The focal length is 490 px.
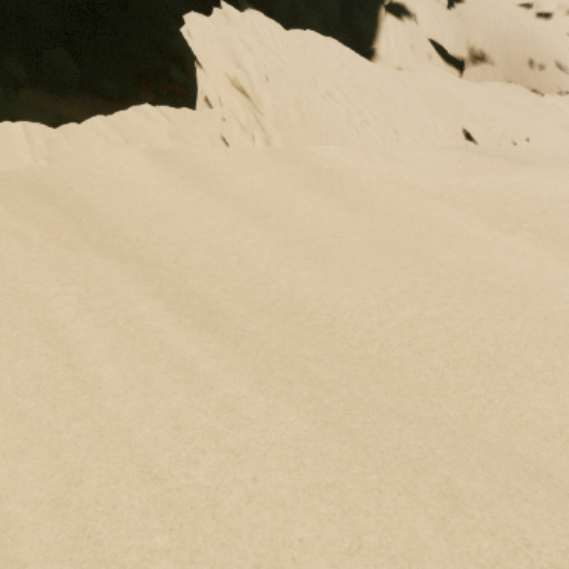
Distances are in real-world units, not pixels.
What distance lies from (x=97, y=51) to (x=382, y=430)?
2589cm

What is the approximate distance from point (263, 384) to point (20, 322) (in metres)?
1.11

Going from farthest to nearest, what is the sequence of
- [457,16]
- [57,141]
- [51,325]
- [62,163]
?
[457,16] > [57,141] > [62,163] > [51,325]

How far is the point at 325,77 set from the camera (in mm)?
14073

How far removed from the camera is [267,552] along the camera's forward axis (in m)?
1.39

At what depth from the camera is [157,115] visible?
14.2m

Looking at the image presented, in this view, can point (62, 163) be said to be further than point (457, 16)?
No

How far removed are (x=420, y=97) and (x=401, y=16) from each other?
39.9 feet

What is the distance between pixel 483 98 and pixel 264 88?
1476 centimetres

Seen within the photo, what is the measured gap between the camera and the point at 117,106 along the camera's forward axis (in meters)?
23.6

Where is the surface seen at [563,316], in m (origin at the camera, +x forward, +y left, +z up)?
(2.02, -1.19, -0.13)

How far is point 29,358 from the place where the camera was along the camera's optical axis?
205 cm

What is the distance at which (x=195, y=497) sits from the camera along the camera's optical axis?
1.54 metres

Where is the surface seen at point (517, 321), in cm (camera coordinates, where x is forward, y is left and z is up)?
(201, -98, -15)

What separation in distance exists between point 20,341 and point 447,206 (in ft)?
7.45

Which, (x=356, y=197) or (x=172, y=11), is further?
(x=172, y=11)

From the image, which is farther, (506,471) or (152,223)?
(152,223)

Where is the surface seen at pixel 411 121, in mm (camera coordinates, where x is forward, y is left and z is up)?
(15774, -4334, 5512)

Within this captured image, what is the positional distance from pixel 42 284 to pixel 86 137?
38.0 ft

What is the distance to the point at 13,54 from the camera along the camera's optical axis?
20.7 m

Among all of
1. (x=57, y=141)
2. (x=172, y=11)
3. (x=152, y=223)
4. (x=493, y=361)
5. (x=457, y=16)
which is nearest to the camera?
(x=493, y=361)

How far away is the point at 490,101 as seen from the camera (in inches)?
847

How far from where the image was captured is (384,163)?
3427mm
